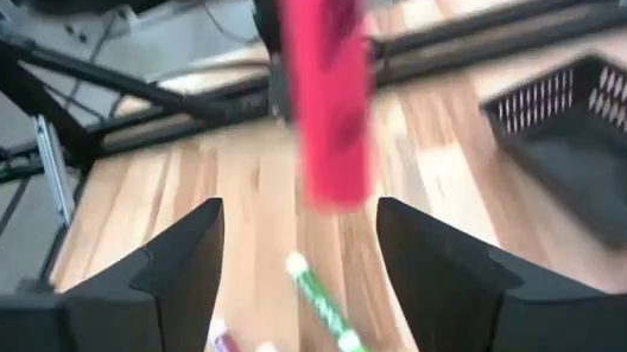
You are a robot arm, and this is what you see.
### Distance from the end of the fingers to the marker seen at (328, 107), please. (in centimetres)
Looks like 3.2 centimetres.

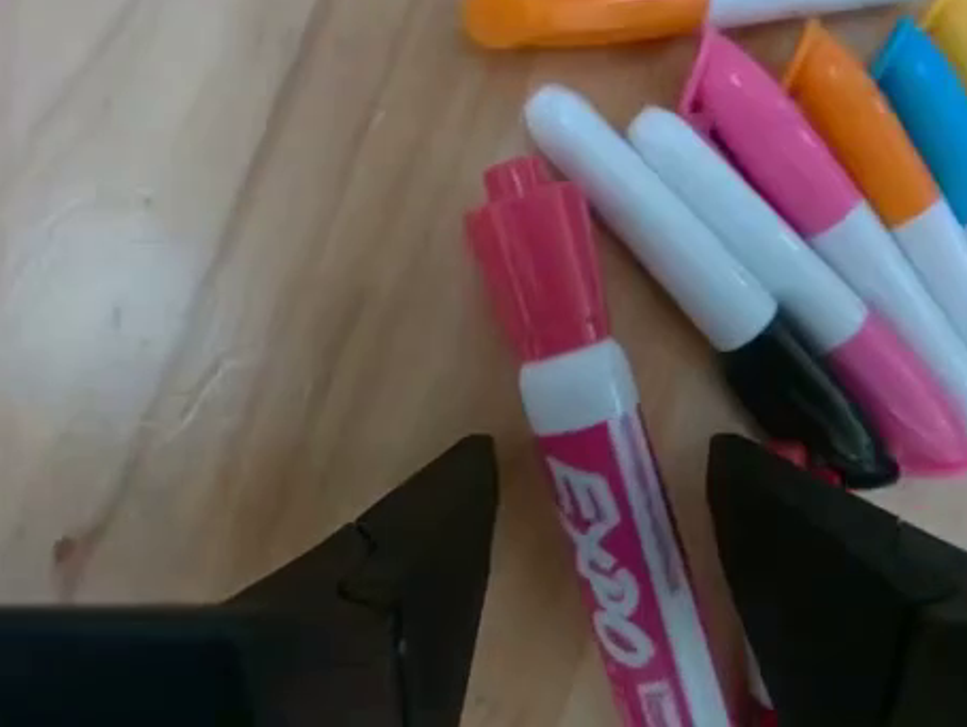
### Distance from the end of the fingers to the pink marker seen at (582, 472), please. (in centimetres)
Looks like 1.3 centimetres.

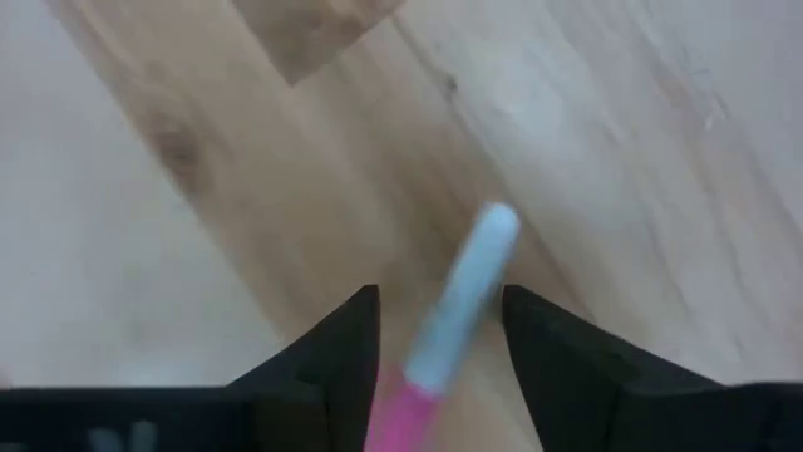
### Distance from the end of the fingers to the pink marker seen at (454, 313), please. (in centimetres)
Looks like 0.5 centimetres.

